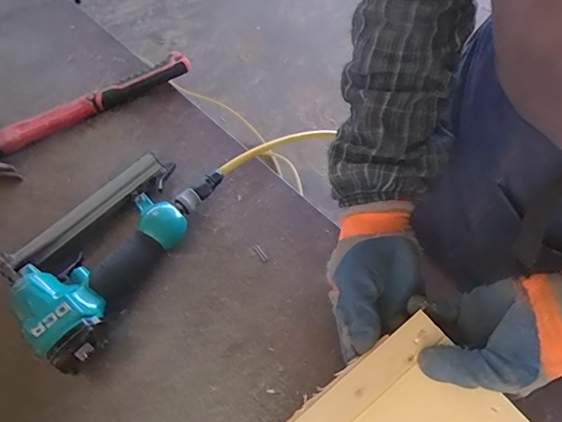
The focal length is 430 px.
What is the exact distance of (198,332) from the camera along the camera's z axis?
17.63 inches

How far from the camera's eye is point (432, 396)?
14.17 inches

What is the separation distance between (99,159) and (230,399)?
0.362m

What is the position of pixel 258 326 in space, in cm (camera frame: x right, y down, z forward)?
(-2.4, 12.3, 45.0)

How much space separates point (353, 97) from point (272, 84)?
140.0 cm

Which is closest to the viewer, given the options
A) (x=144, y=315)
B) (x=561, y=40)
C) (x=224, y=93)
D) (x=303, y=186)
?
(x=561, y=40)

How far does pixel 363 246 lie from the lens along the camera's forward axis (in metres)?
0.404

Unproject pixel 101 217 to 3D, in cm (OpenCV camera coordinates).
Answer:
(-21.3, 0.8, 49.8)

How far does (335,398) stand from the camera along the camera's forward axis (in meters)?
0.366

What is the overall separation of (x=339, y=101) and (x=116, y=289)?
1.401 meters

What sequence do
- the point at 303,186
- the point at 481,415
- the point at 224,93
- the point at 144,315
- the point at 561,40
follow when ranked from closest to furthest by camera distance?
the point at 561,40 < the point at 481,415 < the point at 144,315 < the point at 303,186 < the point at 224,93

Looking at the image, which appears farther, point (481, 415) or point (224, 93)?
point (224, 93)

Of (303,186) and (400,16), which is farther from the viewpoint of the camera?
(303,186)

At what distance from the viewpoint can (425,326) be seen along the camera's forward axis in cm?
37.9

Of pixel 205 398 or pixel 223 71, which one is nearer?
pixel 205 398

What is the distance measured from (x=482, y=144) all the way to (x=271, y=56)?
155.3 cm

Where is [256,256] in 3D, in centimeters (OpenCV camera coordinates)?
(-2.8, 5.3, 49.1)

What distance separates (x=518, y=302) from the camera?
352mm

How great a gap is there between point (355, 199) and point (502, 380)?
19.3 centimetres

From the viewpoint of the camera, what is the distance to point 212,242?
50.5 cm

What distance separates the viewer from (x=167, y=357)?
1.437ft

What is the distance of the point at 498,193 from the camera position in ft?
1.436

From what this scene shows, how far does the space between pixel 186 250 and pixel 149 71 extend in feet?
0.950
